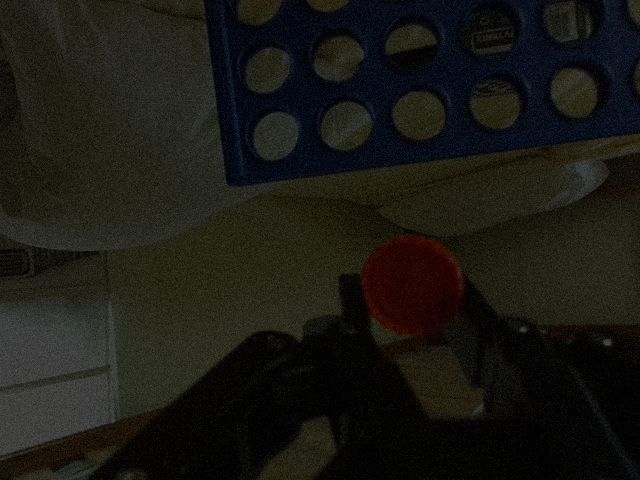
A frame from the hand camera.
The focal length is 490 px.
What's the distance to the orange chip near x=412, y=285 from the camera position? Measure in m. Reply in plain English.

Measured from the camera, the orange chip near x=412, y=285 is 0.15 meters away.

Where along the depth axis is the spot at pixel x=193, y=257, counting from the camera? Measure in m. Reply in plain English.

The camera is separated from the spot at pixel x=193, y=257 by 1.52 meters.

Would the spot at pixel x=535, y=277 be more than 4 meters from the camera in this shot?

No.

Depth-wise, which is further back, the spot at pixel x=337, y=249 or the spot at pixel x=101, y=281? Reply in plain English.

Of the spot at pixel x=337, y=249 and the spot at pixel x=101, y=281, the one sitting further away is the spot at pixel x=337, y=249.

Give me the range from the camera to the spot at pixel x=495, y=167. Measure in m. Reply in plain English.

From where the picture was taken, the spot at pixel x=495, y=167 is about 1.48 meters away.

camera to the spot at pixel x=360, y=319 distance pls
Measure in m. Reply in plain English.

Looking through the camera, the spot at pixel x=360, y=319 is about 0.13 meters away.

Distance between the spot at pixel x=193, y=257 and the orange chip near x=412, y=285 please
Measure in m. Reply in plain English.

A straight line from the spot at pixel x=193, y=257 to the orange chip near x=412, y=285 would be 1.43 meters long.

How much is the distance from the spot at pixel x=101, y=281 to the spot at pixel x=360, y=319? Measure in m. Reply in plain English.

Straight-line distance, the spot at pixel x=101, y=281 to the spot at pixel x=360, y=319: 1.33 meters.

